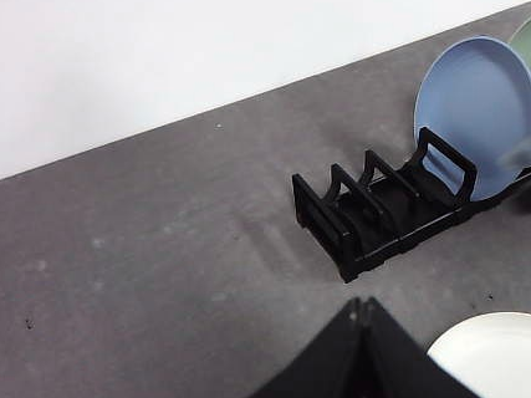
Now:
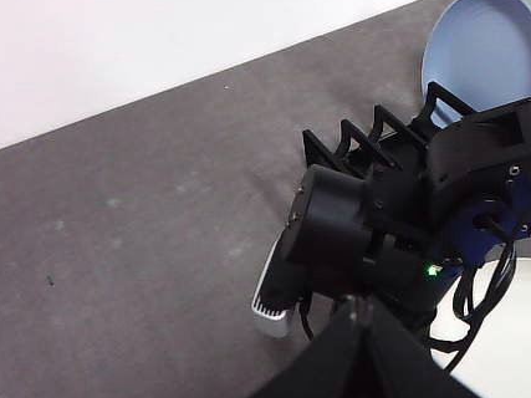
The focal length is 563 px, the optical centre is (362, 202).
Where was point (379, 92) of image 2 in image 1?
[372, 134]
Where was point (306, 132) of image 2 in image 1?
[295, 176]
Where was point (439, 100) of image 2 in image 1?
[431, 145]
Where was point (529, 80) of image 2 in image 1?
[520, 128]
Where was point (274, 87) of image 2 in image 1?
[266, 127]
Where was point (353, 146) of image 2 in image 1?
[343, 190]
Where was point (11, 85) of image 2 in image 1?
[1, 121]
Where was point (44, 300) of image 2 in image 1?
[20, 345]
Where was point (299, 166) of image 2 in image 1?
[288, 208]
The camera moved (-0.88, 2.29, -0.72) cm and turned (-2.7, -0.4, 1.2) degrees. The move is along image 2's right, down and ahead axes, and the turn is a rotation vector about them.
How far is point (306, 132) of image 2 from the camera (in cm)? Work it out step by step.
Match in image 1: (295, 176)
Lens distortion: small
Without the rotation = (295, 176) rotated by (2.7, 0.4, -1.2) degrees = (298, 151)
Parallax in y = 151 - 132 = 19 px
Pixels from centre = 151 - 202 = -51 px
Depth = (focal length · move down - pixels from centre · move ahead) / parallax = (563 · 2.29 - (-51) · (-0.72)) / 19 = (1289.27 - 36.72) / 19 = 1252.55 / 19 = 65.9 cm
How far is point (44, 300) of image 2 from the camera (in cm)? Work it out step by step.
Match in image 1: (20, 345)
Lens distortion: small
Without the rotation = (20, 345) rotated by (2.7, 0.4, -1.2) degrees = (32, 323)
Parallax in y = 323 - 300 = 23 px
Pixels from centre = 323 - 202 = 121 px
Depth = (focal length · move down - pixels from centre · move ahead) / parallax = (563 · 2.29 - 121 · (-0.72)) / 23 = (1289.27 - (-87.12)) / 23 = 1376.39 / 23 = 59.8 cm
